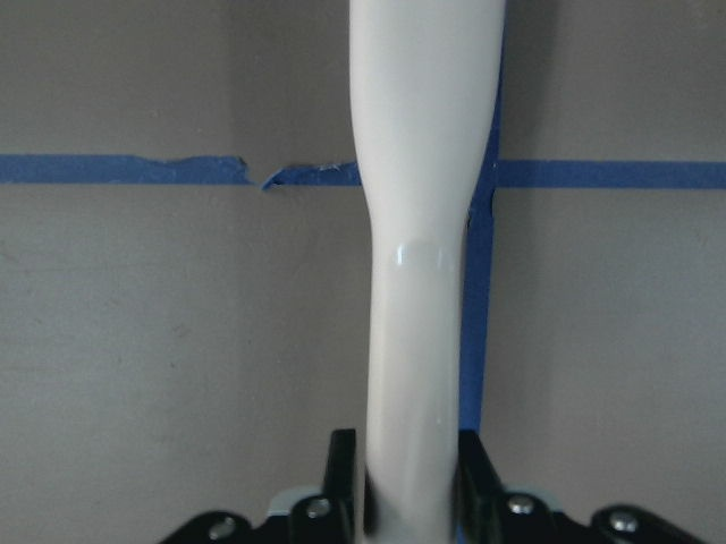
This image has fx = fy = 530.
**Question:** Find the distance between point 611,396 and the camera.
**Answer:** 0.207 metres

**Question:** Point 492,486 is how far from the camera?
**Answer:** 0.123 metres

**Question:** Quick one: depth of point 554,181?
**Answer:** 0.187 metres

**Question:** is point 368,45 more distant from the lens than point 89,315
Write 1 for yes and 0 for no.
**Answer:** 0

